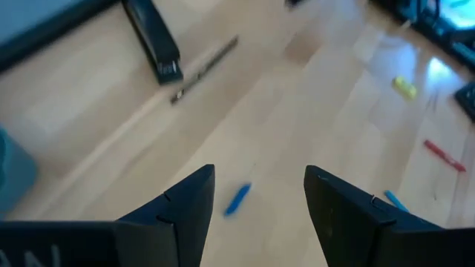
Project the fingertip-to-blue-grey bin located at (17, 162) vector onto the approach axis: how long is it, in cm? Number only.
10.0

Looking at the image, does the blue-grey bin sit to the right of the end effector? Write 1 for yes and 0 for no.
0

